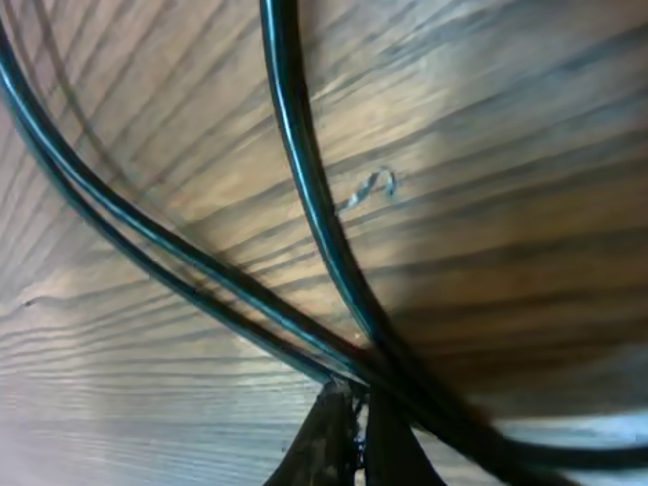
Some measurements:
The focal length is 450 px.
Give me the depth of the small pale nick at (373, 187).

about 8.1 cm

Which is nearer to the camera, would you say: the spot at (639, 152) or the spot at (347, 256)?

the spot at (639, 152)

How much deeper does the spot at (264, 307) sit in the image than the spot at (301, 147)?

about 2.9 cm

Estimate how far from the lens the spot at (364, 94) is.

about 7.4 cm

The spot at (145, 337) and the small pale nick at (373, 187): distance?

about 11.6 cm

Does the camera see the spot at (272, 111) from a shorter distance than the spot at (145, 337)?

yes

